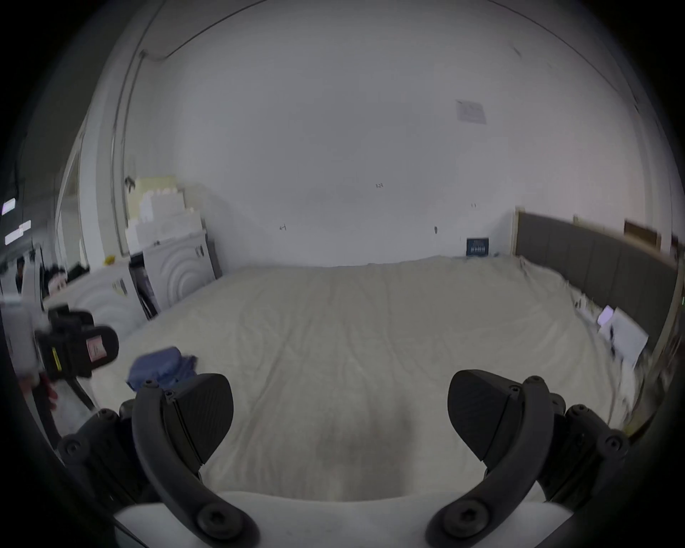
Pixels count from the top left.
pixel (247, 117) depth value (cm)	102.8
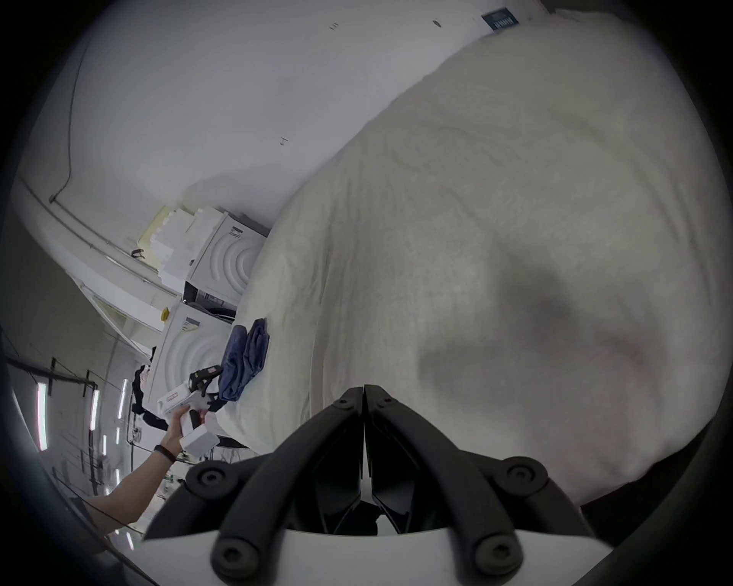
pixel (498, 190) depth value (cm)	16.9
